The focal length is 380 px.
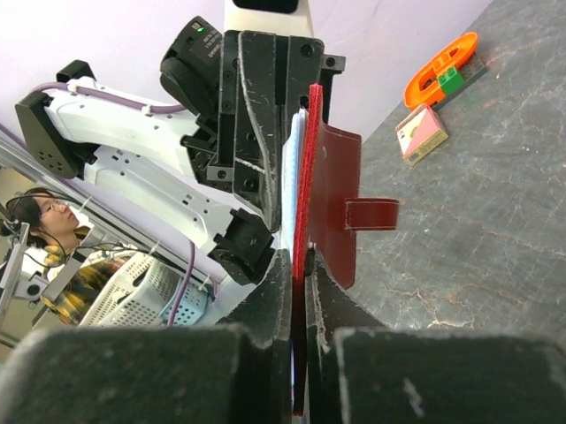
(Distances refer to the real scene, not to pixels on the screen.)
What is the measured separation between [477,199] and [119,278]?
1.00 meters

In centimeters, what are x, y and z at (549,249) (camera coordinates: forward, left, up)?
(28.6, -20.9, -3.0)

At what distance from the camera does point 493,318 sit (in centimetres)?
29.0

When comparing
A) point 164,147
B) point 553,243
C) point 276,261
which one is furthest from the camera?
point 164,147

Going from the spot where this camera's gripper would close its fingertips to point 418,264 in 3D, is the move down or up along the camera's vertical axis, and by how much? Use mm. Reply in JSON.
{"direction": "down", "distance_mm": 39}

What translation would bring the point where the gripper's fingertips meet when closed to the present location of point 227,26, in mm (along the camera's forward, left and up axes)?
(94, 42, 135)

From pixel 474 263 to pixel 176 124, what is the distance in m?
0.32

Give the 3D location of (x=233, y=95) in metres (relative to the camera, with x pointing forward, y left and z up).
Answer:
(0.242, 0.031, 0.073)

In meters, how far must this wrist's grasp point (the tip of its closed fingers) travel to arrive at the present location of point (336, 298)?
0.06

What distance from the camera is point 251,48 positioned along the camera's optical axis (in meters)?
0.22

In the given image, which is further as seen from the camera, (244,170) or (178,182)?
(178,182)

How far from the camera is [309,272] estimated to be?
11.6cm

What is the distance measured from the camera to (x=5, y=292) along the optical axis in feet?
2.30

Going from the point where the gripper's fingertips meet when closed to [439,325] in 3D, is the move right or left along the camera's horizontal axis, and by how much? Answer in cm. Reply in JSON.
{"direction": "right", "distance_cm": 13.2}

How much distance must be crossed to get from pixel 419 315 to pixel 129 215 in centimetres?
70.0

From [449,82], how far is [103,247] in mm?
777

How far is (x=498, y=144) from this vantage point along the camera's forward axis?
41.6 centimetres

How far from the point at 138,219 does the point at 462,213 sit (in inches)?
27.53

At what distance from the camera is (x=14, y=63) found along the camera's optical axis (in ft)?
2.41

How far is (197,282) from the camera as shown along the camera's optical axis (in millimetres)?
917

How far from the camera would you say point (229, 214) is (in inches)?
21.57

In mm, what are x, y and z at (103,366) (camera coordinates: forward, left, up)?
(33, 15, -13)

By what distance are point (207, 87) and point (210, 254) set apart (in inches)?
11.20

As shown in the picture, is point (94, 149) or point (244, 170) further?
point (94, 149)

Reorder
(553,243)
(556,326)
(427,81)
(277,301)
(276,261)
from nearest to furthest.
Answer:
(277,301)
(276,261)
(556,326)
(553,243)
(427,81)

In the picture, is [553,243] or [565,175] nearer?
[553,243]

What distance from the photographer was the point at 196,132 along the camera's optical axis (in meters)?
0.38
